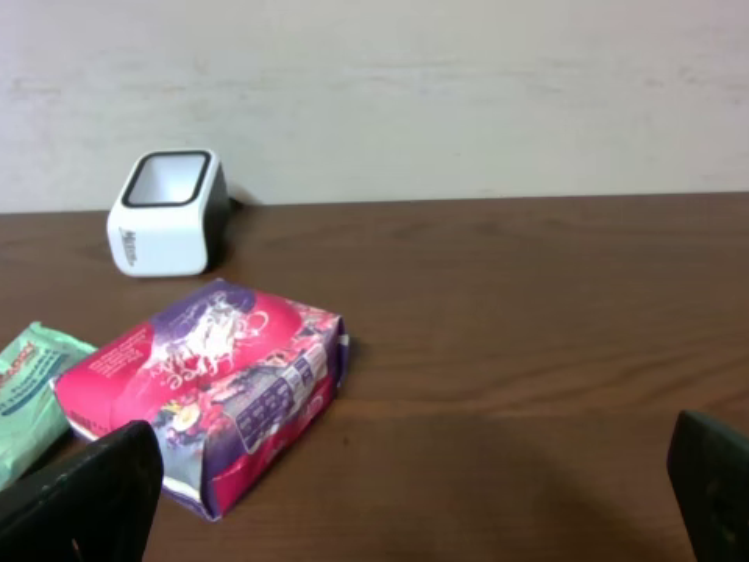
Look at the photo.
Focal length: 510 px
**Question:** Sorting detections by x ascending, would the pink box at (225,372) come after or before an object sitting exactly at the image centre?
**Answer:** Before.

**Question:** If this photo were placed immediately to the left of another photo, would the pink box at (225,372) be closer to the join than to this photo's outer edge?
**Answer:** No.

